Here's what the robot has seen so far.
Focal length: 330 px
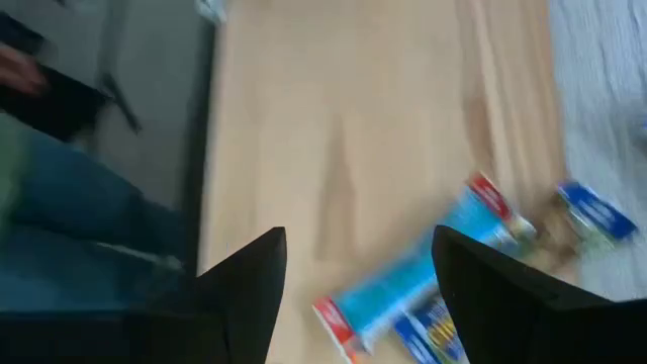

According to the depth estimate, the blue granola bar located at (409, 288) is 195 mm from the camera.
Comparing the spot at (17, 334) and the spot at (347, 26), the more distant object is the spot at (347, 26).
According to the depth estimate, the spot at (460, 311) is 85 mm from the camera.
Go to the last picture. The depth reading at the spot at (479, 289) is 76 mm.
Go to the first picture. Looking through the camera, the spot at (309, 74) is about 282 mm away.
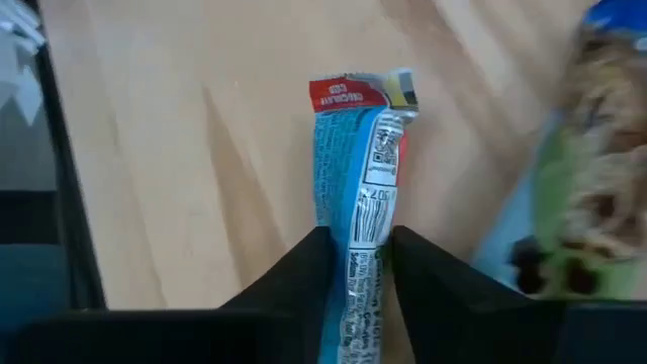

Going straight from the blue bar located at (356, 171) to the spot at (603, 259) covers 58 mm.
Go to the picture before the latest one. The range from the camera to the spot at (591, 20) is 208 mm.
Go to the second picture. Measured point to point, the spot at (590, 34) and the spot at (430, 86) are 43 mm apart.
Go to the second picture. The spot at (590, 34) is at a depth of 80 mm.
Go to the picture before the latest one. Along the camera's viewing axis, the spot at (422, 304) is 196 mm out.
